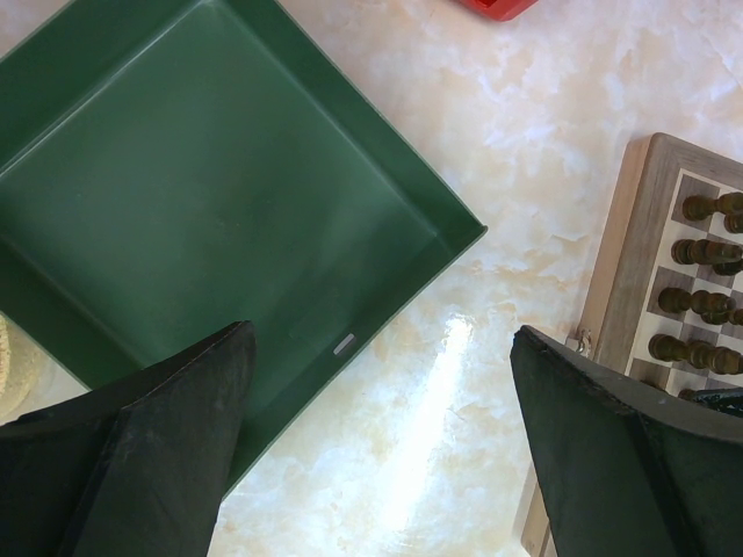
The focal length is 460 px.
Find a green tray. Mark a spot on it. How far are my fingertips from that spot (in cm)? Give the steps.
Where the fingertips would meet: pixel (380, 337), depth ≈ 14.9 cm
Green tray: pixel (200, 179), depth ≈ 25.5 cm
Ahead = object depth − fingertip depth = 25.5 − 14.9 = 10.6 cm
Right of the fingertips ≈ -10.1 cm
Down from the fingertips ≈ -7.6 cm
Straight-line distance = √(ahead² + right² + down²) = √(10.6² + (-10.1)² + (-7.6)²) = 16.5 cm
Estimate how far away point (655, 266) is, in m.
0.289
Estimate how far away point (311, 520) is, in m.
0.278
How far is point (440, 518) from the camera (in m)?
0.294
